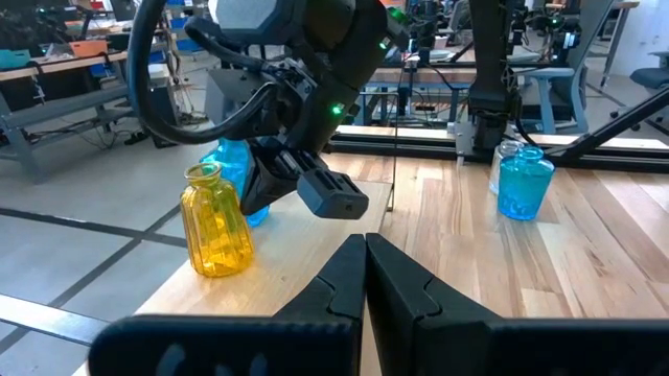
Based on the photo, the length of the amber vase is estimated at 11.6 cm.
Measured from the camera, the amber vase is 33.7 cm away.
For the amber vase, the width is 5.4 cm.
